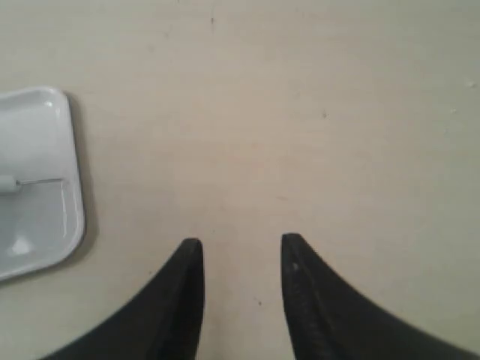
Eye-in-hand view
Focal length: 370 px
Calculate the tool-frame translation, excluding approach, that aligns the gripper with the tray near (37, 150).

18.9 cm to the left, 3.7 cm down

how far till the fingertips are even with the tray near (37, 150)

23.6 cm

